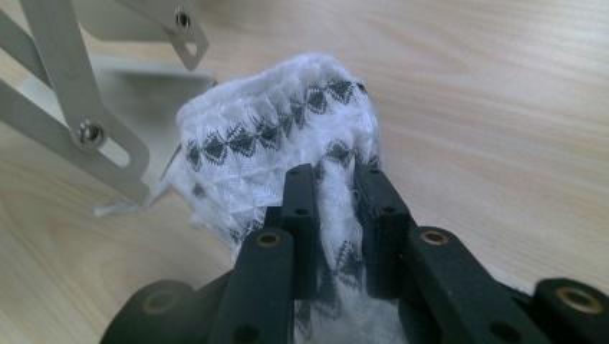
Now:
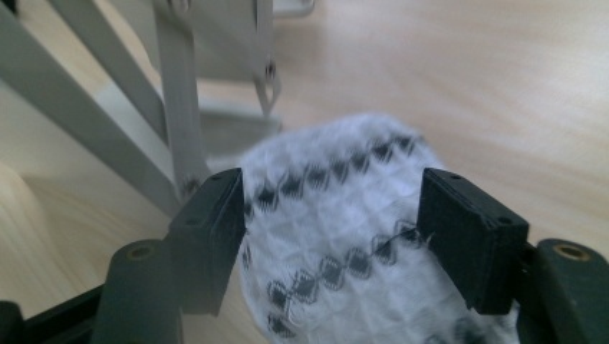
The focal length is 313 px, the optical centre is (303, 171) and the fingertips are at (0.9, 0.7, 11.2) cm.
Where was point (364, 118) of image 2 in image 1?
[303, 62]
